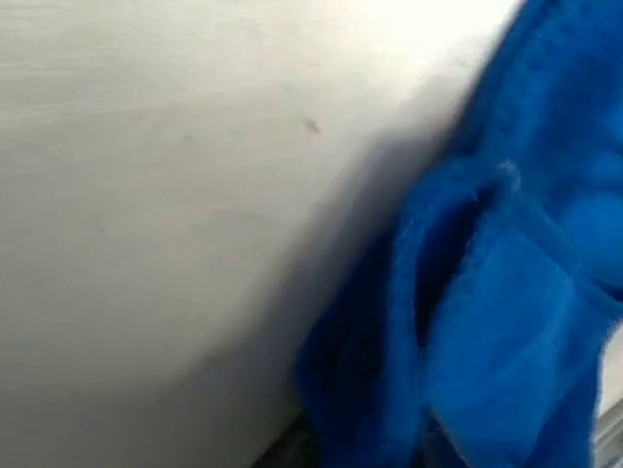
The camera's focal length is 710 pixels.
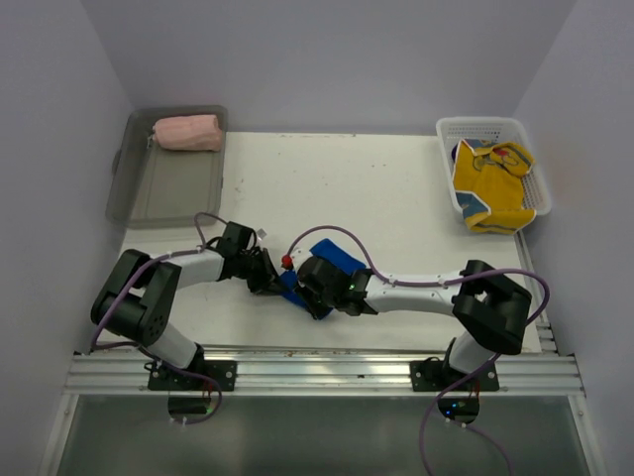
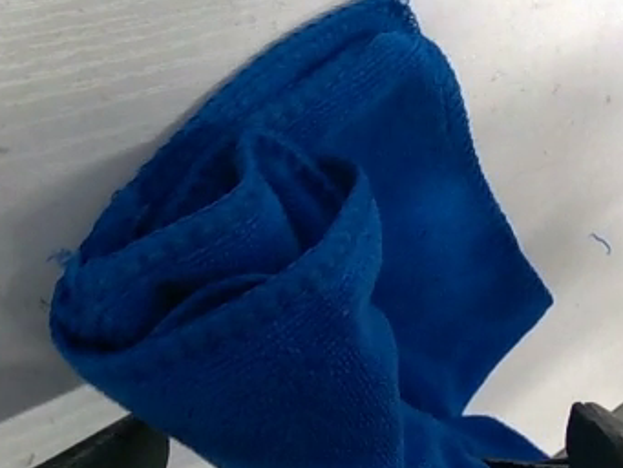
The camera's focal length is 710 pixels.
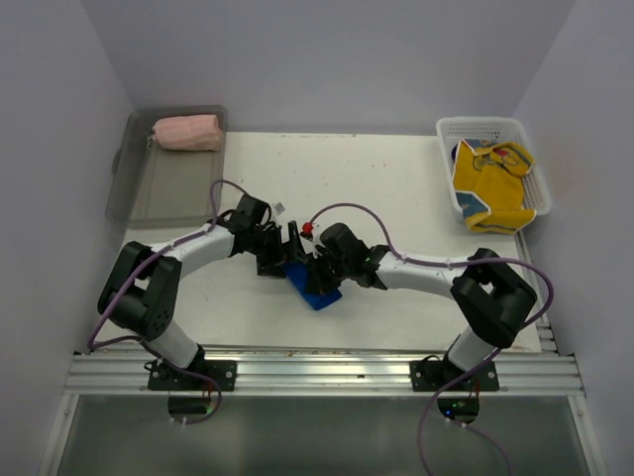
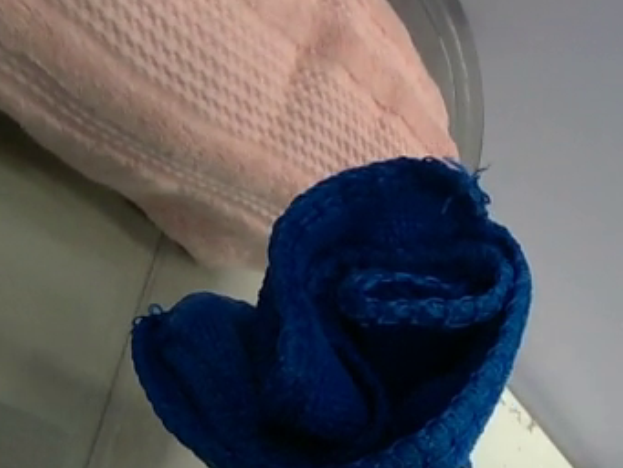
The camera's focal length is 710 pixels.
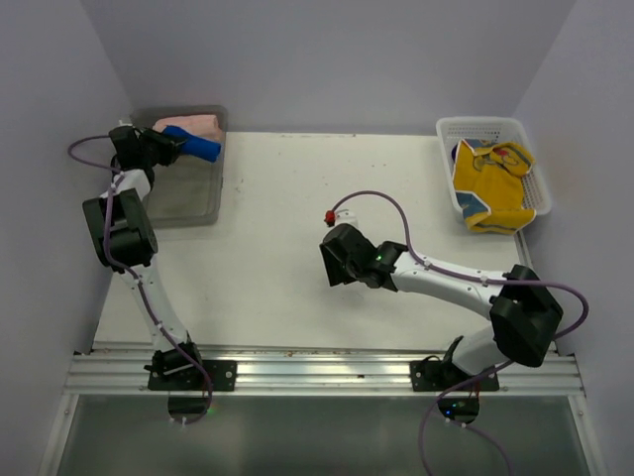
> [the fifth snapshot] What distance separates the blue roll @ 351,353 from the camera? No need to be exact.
94 millimeters
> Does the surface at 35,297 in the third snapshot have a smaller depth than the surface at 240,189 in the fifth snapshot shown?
Yes
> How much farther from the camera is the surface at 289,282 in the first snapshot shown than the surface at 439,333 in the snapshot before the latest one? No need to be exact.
23 millimeters
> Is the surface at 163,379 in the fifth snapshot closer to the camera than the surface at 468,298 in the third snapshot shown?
Yes
